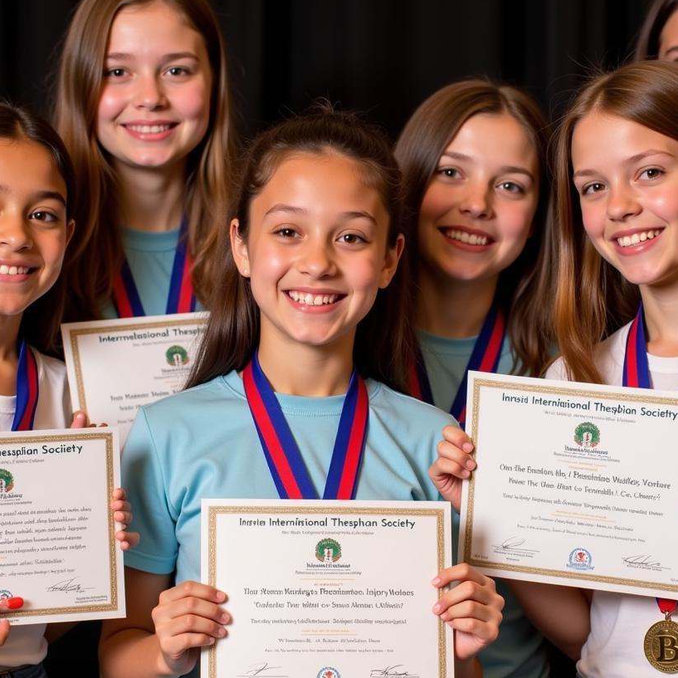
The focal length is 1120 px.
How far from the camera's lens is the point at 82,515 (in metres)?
2.31

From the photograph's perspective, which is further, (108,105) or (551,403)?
(108,105)

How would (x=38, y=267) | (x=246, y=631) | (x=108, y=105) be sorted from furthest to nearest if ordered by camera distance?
(x=108, y=105) → (x=38, y=267) → (x=246, y=631)

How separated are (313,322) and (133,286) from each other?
891 mm

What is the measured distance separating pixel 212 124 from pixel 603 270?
124 cm

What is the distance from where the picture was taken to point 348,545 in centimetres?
218

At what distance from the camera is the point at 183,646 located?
2.12 meters

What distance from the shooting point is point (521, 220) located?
3.09 m

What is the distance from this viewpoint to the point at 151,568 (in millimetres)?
2405

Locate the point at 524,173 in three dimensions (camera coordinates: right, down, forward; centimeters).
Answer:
(51, -46, 310)

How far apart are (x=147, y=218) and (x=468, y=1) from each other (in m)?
1.37

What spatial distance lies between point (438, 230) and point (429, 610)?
1229 millimetres

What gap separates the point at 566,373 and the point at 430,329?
48 cm

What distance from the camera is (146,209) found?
130 inches

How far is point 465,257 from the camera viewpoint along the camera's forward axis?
3.07 m

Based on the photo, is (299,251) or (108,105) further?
(108,105)

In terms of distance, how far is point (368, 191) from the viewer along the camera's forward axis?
99.3 inches

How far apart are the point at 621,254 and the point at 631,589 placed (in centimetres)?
78

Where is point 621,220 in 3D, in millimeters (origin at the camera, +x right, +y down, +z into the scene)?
(659, -277, 2625)

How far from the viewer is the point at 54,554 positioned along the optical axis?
7.52 feet

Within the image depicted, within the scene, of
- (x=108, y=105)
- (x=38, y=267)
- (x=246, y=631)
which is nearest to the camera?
(x=246, y=631)

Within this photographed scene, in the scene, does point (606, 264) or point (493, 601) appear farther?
point (606, 264)

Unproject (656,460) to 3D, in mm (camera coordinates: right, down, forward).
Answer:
(668, 255, 2362)
